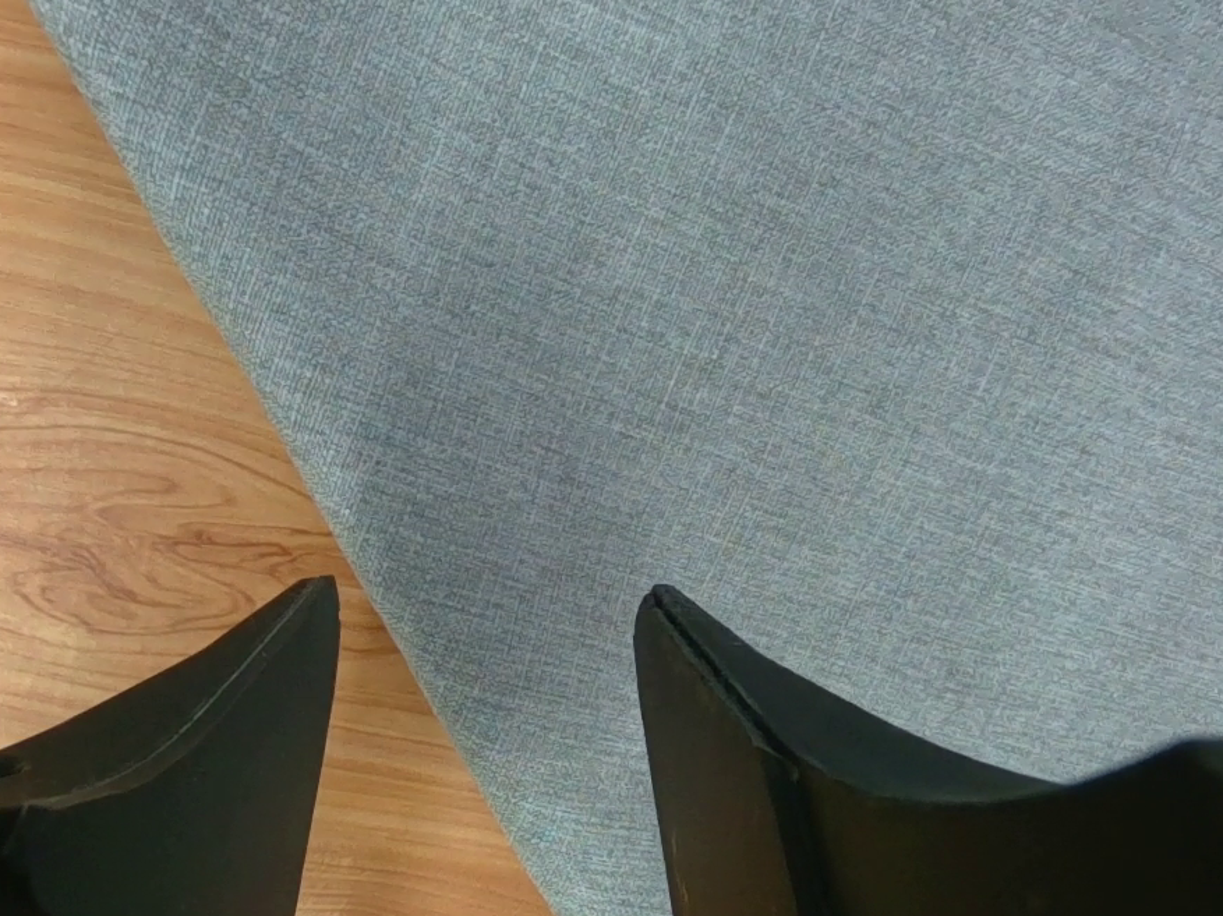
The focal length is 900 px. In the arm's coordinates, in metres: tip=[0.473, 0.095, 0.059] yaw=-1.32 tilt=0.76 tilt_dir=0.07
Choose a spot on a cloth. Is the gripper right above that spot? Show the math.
Cloth: at (836, 311)
Where the gripper would land: (455, 558)
Error right in the image: about 0.080 m
Error up in the image: about 0.050 m
Image right, in the arm's axes = (cos(yaw), sin(yaw)) = (cos(-1.32), sin(-1.32)) = (0.248, -0.969)
Image up, in the arm's axes = (-sin(yaw), cos(yaw)) = (0.969, 0.248)
Move = error right * image right + error up * image up = 0.080 * (0.248, -0.969) + 0.050 * (0.969, 0.248) = (0.068, -0.065) m
Target = tip + move = (0.473, 0.095) + (0.068, -0.065) = (0.541, 0.030) m
Distance to move = sqrt(0.068^2 + (-0.065)^2) = 0.094 m
Lined up (within 0.02 m)? 0.094 >= 0.02, so no
